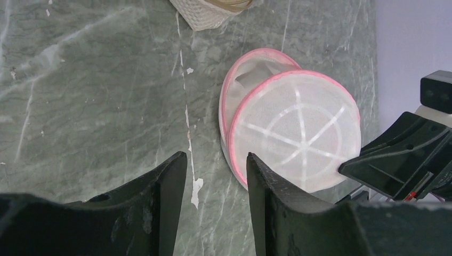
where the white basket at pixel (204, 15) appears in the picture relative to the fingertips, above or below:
above
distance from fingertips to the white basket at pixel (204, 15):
15.4 cm
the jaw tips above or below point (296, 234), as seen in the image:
above
